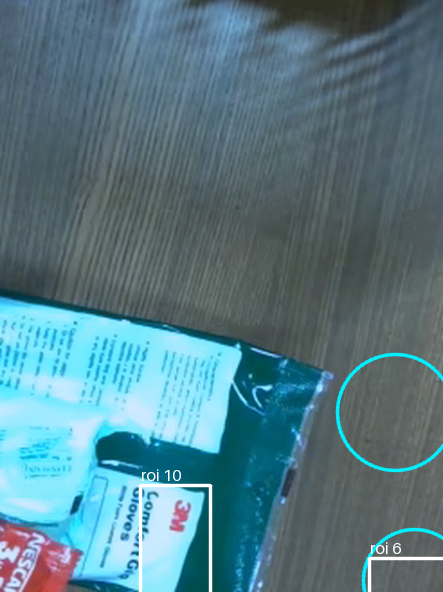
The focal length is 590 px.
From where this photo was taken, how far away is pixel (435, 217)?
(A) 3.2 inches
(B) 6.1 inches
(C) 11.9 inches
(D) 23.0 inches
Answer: C
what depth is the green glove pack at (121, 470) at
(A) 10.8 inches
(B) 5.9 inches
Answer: A
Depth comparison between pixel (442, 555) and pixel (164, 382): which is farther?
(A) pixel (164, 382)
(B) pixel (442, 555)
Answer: B
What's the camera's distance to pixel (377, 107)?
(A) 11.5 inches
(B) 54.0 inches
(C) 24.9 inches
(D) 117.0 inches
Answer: A
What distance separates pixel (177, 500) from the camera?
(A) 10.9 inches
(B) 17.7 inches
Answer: A
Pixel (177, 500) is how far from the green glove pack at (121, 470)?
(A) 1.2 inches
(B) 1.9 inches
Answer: A
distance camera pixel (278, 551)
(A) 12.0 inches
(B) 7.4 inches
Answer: A
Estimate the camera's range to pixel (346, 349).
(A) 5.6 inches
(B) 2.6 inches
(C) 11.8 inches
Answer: C
